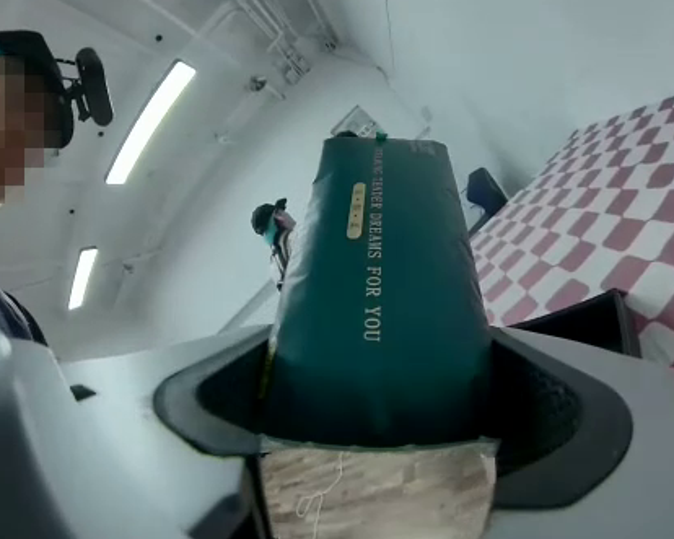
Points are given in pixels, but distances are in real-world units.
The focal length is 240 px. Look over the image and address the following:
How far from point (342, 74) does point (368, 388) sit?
309.3cm

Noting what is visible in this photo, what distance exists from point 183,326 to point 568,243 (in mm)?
4810

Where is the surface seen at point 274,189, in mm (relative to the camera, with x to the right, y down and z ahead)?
(-775, -927, 2844)

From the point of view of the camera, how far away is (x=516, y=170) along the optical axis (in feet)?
5.000

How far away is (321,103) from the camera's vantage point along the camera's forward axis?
7.873ft

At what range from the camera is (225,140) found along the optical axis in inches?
97.05

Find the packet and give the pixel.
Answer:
(375, 282)

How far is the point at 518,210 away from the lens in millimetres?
757

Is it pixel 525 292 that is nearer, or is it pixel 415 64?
pixel 525 292

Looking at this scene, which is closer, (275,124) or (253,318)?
(275,124)

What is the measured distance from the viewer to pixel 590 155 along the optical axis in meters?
0.499

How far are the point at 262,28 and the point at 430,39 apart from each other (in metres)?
1.552

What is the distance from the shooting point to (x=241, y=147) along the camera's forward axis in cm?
277.5

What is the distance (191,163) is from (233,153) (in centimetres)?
53.4

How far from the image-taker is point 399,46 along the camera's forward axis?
134.1 centimetres

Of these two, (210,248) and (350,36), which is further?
(210,248)

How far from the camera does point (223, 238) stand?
10.533ft

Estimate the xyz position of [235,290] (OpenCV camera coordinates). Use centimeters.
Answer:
(-140.5, 32.2, 343.9)
